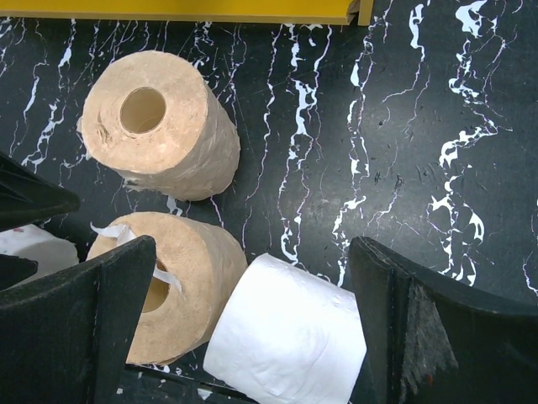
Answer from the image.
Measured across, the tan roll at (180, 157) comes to 103 mm.
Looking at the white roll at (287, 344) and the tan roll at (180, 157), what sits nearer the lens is the white roll.
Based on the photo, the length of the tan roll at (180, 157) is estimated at 150 mm.
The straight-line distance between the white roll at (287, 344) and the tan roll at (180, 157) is 157 mm.
